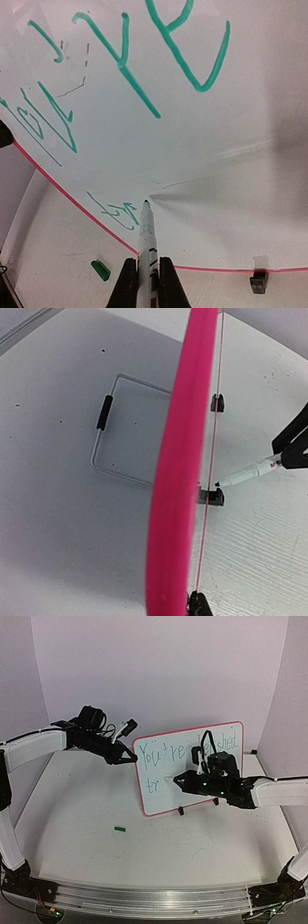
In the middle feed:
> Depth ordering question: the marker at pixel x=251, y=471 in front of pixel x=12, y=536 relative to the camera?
yes
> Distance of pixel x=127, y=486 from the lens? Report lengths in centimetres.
35.2
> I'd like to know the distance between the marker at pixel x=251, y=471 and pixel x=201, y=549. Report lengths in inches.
6.5
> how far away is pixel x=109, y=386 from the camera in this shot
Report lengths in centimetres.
42.0
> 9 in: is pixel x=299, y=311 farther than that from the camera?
yes
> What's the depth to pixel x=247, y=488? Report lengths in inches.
15.2
